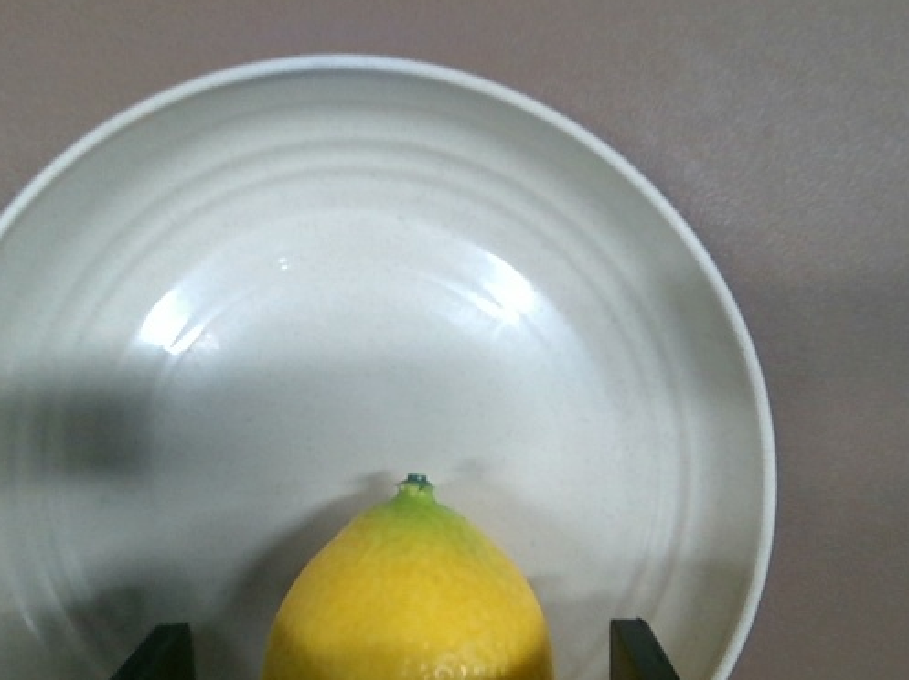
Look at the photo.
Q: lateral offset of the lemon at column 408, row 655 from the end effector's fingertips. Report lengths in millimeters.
right by 3 millimetres
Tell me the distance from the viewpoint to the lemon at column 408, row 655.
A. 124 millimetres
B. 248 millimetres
A
